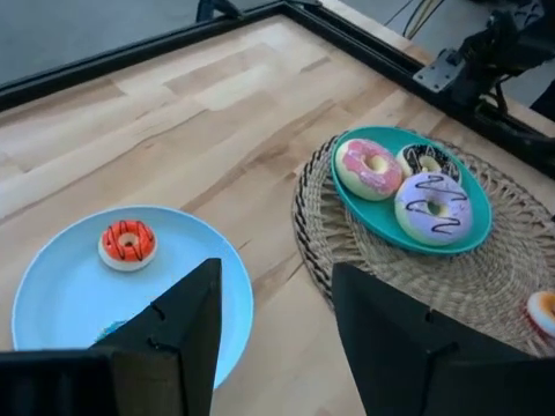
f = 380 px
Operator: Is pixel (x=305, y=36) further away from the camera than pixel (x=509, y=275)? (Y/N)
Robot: Y.
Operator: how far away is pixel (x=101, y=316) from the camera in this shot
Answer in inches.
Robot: 11.8 inches.
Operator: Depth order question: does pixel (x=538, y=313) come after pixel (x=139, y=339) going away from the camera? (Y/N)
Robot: Y.
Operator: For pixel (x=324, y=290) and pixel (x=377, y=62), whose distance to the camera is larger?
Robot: Pixel (x=377, y=62).
